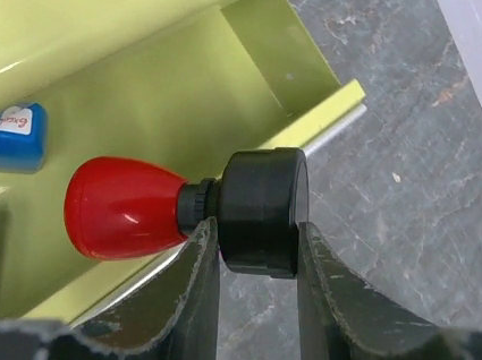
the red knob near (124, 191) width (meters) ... 0.03
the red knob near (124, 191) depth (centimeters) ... 15
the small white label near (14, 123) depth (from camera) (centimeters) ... 18
